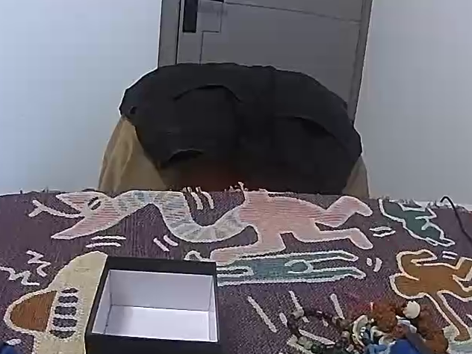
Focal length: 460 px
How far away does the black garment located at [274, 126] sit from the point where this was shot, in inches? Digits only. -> 34.2
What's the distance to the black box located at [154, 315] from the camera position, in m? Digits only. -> 0.442
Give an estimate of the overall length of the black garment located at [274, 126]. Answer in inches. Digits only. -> 18.9
